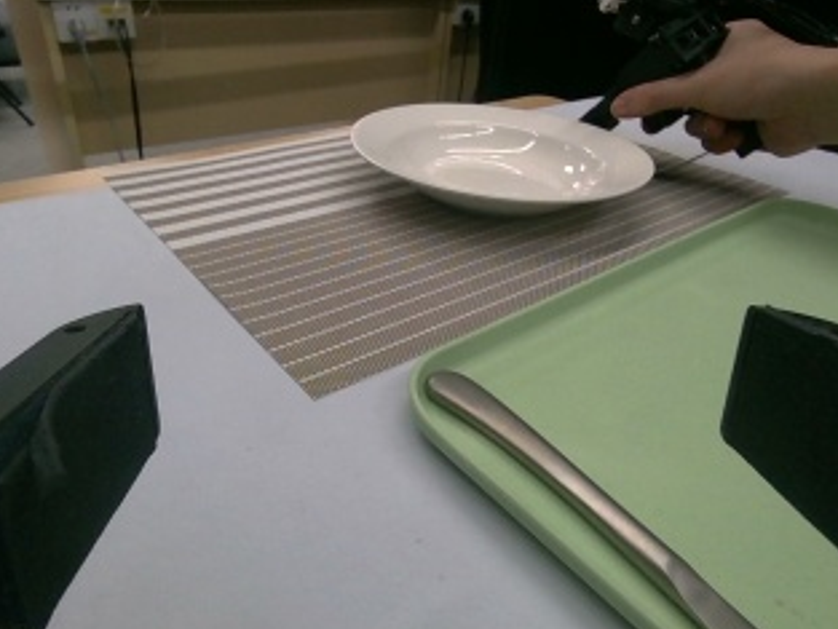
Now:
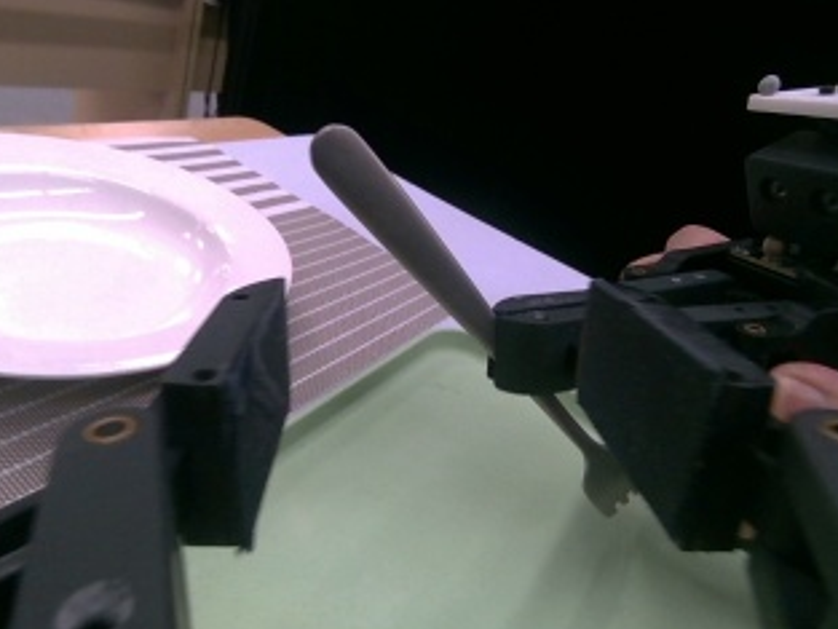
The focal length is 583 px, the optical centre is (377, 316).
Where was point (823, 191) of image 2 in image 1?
out of view
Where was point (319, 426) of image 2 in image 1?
[694, 251]
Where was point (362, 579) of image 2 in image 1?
hidden
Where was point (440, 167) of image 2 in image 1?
hidden
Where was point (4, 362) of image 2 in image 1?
[509, 198]
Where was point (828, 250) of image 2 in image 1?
out of view
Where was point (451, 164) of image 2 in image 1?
hidden
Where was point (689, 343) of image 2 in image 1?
on the gripper
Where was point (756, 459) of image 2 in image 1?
on the gripper
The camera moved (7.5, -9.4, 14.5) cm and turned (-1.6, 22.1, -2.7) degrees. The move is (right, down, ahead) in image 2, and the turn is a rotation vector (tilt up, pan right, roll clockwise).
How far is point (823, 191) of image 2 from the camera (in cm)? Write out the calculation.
Match in image 1: out of view, so can't triangulate
Depth by eye ≈ 17.0 cm
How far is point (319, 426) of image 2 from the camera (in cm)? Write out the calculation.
Match in image 1: (694, 251)
Lens distortion: small
With the camera's turn undone = (694, 251) rotated by (1.6, -22.1, 2.7) degrees = (446, 251)
Parallax in y = 251 − 426 = -175 px
Pixels from centre = 251 − 316 = -65 px
Depth = (focal length × move down − pixels from centre × move ahead) ÷ parallax = (583 × (-9.4) − (-65) × 14.5) ÷ (-175) = (-5480.2 − (-942.5)) ÷ (-175) = -4537.7 ÷ (-175) = 25.9 cm
